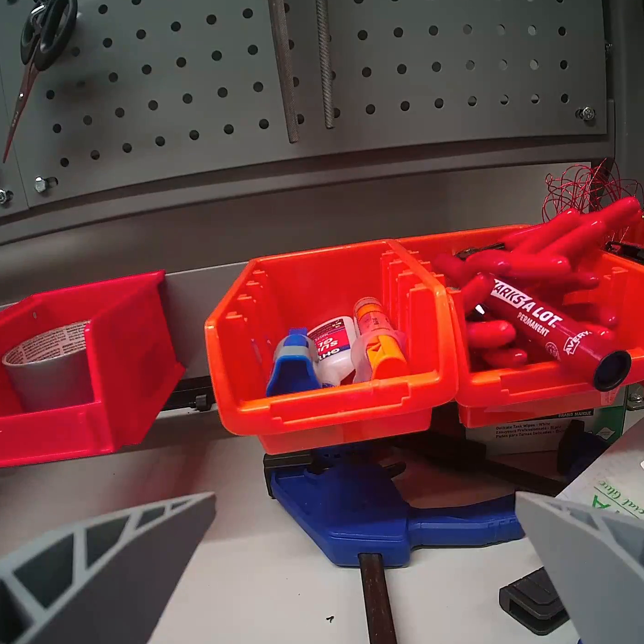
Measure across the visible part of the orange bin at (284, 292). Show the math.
Real span: about 10.2 cm
Opposite edges: (209, 364), (452, 328)
Span in the image = sqrt((452 - 209)^2 + (364 - 328)^2) = 246 px
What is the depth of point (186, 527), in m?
0.093
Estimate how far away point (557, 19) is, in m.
0.291
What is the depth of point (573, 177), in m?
0.431
